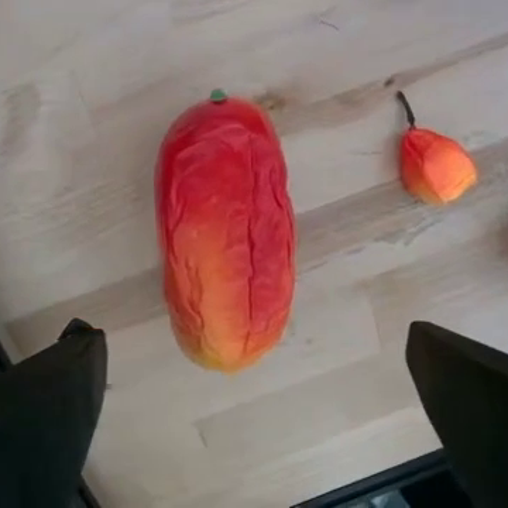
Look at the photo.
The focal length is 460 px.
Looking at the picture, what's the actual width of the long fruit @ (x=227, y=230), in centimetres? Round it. Approximately 5 cm
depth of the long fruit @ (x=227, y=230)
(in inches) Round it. Approximately 7 in
